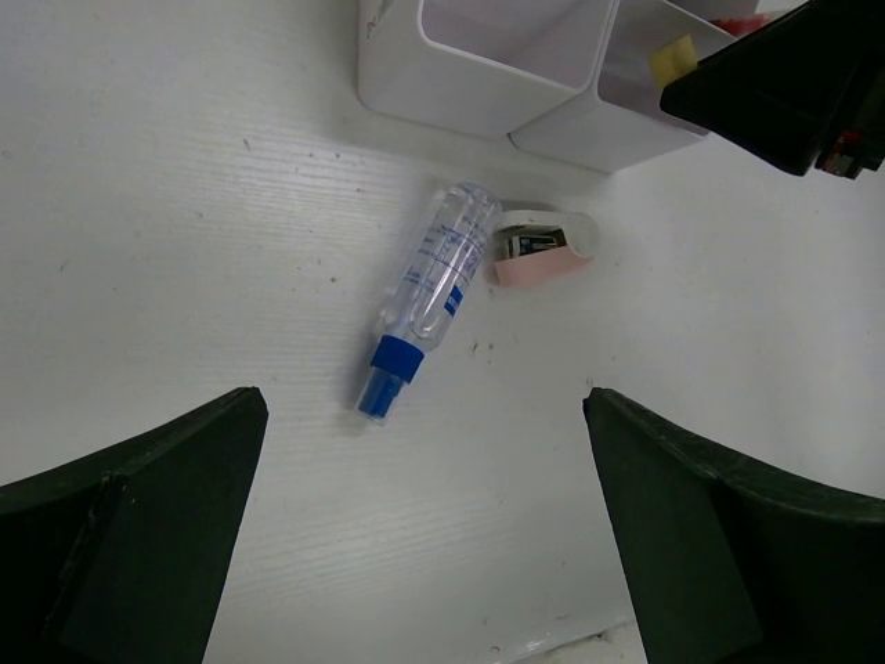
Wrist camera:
Lateral offset, tool tip to the small yellow eraser @ (674, 61)? -> That's 4.7 inches to the right.
How far forward until the jaws are level with the small yellow eraser @ (674, 61)? -> Roughly 7.5 inches ahead of the tips.
